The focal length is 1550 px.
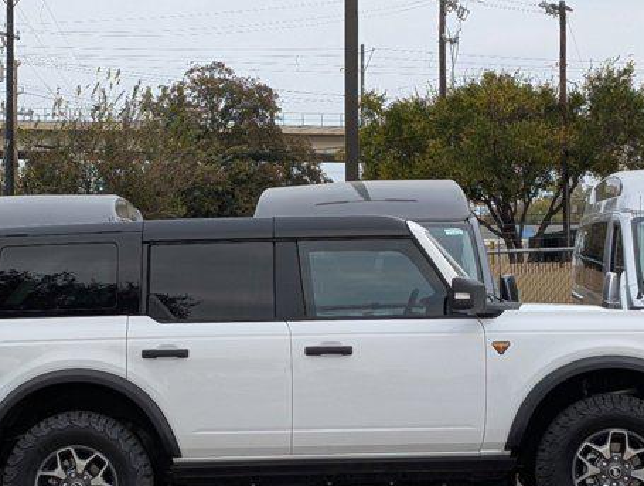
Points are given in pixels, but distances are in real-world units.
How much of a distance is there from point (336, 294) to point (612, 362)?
167 cm

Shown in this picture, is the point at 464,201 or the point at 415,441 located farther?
the point at 464,201

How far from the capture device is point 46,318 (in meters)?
9.13

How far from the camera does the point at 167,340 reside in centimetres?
903

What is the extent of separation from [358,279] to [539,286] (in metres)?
18.6

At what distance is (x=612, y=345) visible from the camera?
9.09m

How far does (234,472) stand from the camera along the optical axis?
9.01m

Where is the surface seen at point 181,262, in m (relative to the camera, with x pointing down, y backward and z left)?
(0.12, -9.24, 0.84)

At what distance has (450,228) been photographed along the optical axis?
45.4 ft

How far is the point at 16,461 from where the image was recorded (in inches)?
350

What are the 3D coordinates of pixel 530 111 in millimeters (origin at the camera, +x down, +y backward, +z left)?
(-4209, -49707, -6655)

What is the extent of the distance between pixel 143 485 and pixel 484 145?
40140 millimetres

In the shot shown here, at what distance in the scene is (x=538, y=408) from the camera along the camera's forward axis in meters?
9.26

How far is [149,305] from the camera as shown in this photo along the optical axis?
916 cm

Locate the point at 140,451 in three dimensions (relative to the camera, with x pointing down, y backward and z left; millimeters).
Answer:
(1207, -8967, 1051)

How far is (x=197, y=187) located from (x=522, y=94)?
2104 cm

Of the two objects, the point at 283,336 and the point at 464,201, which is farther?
the point at 464,201

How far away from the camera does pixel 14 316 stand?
9134 mm

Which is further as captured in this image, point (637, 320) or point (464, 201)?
point (464, 201)

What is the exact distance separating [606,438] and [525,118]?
41489mm

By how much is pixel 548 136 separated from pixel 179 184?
1255 centimetres
